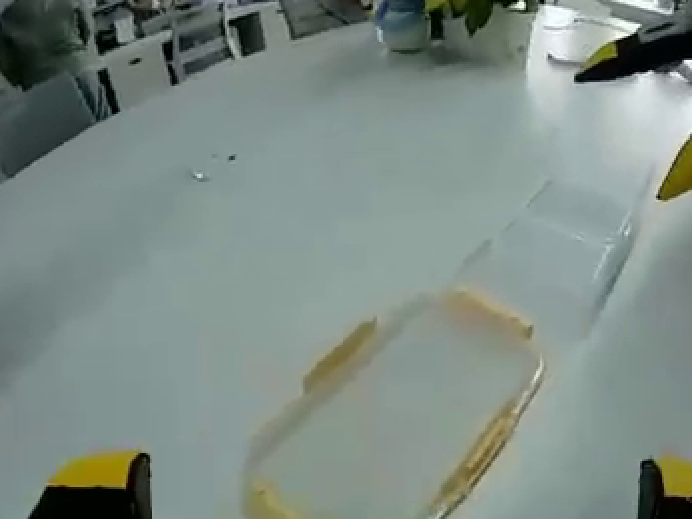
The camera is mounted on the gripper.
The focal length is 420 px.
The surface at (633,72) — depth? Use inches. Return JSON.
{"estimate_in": 10.1}

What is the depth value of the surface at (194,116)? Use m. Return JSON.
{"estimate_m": 0.724}

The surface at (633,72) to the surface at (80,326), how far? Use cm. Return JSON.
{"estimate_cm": 52.5}

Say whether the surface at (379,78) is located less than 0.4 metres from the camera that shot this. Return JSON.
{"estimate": false}

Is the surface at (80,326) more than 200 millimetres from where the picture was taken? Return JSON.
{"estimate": true}

